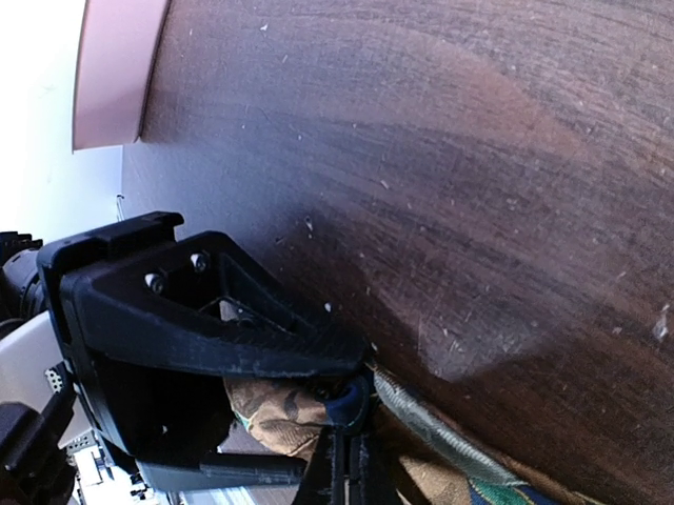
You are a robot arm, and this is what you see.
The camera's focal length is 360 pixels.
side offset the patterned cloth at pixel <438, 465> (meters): right: 0.024
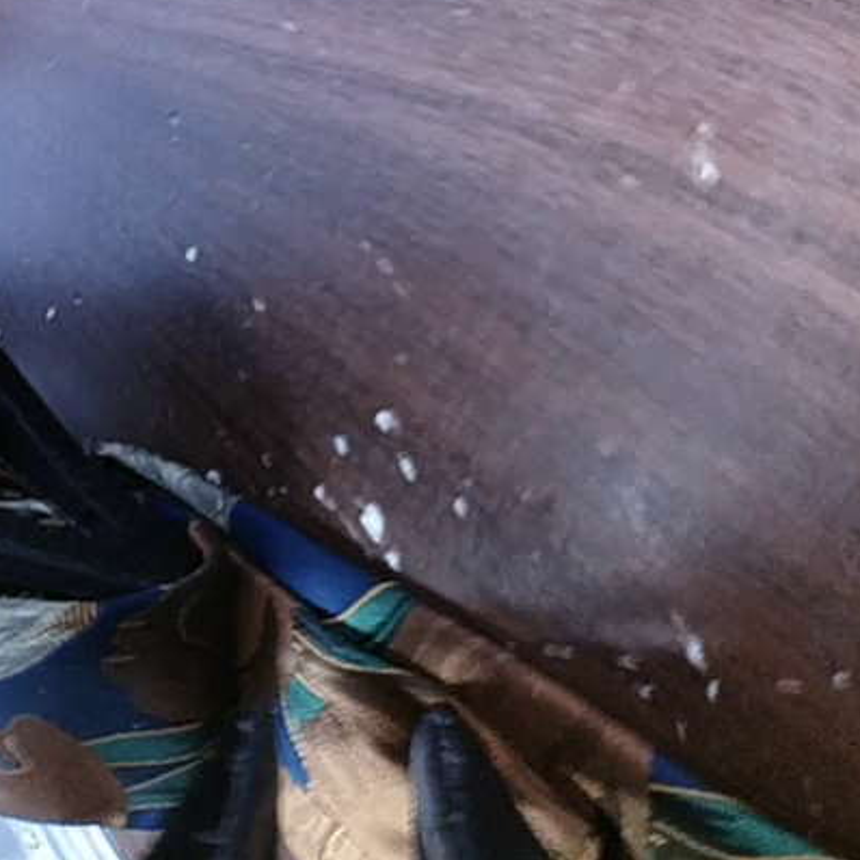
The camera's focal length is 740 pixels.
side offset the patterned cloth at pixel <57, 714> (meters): left: 0.044
